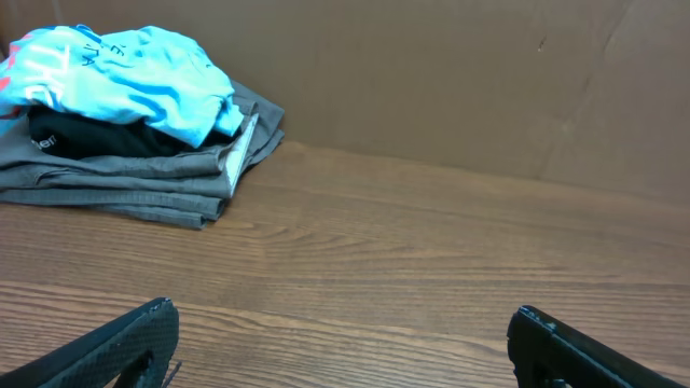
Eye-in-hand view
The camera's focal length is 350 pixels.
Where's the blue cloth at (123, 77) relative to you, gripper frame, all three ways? Left 9.5in, up 0.9in, forward 12.7in.
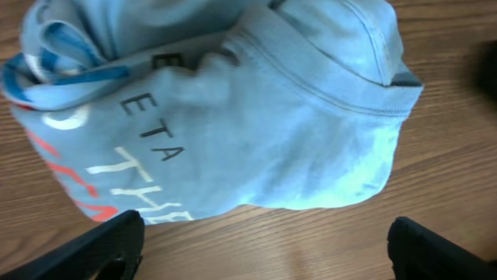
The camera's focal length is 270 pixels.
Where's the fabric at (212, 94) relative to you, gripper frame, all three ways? Left 1.0in, up 1.1in, forward 2.2in.
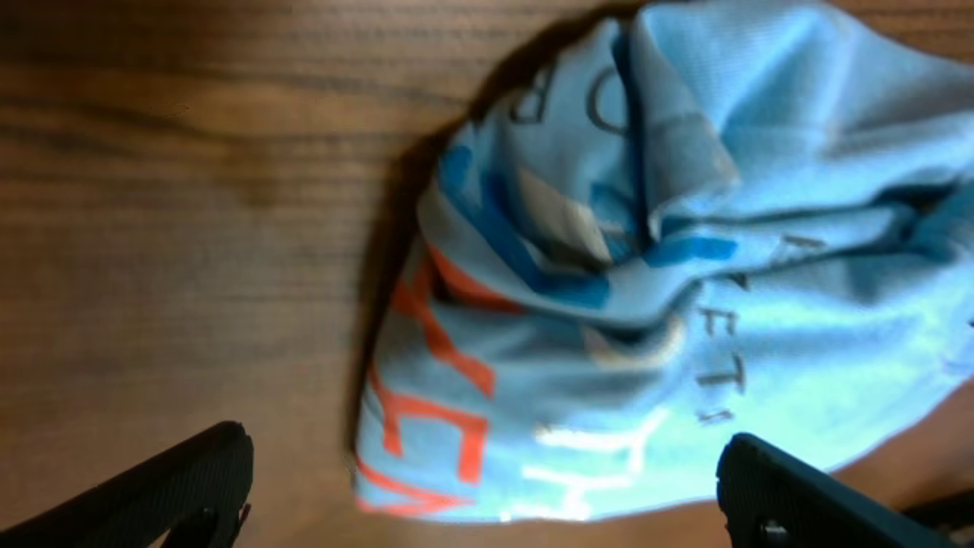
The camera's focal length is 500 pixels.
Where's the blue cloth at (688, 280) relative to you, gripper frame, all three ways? Right 1.9in, up 0.8in, forward 1.3in.
